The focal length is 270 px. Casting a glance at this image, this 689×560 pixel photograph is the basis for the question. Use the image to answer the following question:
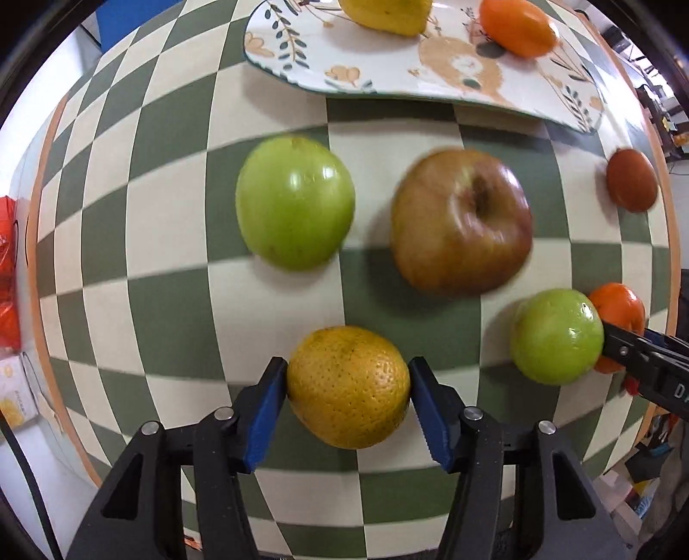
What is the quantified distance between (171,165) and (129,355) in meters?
0.148

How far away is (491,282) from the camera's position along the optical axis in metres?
0.091

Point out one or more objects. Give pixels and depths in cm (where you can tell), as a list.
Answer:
- smaller green apple [557,337]: 9.2 cm
- orange fruit [517,25]
- lemon [388,12]
- brownish-red apple [460,221]: 8.3 cm
- floral plate [388,71]: 11.8 cm

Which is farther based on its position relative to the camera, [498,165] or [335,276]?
[335,276]

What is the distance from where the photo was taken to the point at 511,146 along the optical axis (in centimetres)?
12.8

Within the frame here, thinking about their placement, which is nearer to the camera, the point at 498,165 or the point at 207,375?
the point at 498,165

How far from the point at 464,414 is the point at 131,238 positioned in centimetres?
22.2

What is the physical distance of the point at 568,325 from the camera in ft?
0.296

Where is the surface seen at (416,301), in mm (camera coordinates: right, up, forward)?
(38, -5, 141)

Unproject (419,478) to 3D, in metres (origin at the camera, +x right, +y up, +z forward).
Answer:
(0.054, -0.136, 0.153)

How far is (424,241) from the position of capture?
0.291 feet

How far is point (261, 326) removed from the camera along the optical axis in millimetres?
145

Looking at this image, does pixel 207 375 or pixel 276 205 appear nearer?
pixel 276 205

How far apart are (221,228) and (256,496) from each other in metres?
0.209

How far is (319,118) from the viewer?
0.131 meters

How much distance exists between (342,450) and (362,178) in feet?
0.552

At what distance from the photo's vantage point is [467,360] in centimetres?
14.3

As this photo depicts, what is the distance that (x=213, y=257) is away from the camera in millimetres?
142
